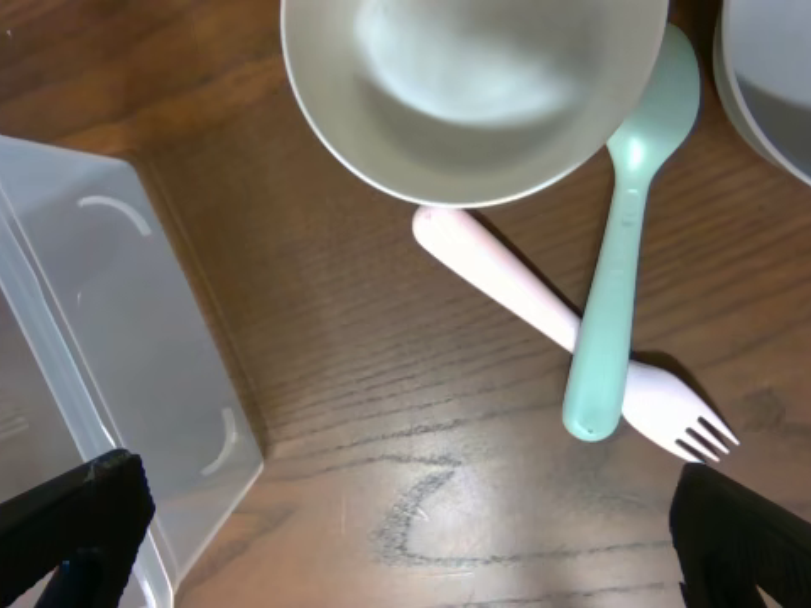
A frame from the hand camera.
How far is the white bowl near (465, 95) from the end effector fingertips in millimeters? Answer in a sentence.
From the fingertips, the distance to the white bowl near (465, 95) comes to 170 millimeters.
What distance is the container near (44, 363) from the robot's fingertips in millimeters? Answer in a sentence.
The gap from the gripper tips to the container near (44, 363) is around 114 millimeters.
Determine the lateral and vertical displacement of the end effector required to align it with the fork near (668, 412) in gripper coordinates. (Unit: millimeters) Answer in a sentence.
The sideways and vertical offset from the gripper's axis to the fork near (668, 412) is 104 millimeters right and 58 millimeters down.
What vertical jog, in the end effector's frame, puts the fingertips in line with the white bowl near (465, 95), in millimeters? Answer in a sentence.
In the tool frame, the vertical correction needed to align with the white bowl near (465, 95) is 56 millimeters up.
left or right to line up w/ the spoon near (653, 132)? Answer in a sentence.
To center on the spoon near (653, 132), the arm must translate right.
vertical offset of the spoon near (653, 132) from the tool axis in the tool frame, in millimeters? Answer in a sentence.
In gripper coordinates, the vertical correction needed to align with the spoon near (653, 132) is 45 millimeters up.
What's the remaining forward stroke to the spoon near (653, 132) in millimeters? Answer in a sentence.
In the gripper's forward direction, the gap from the tips to the spoon near (653, 132) measures 135 millimeters.
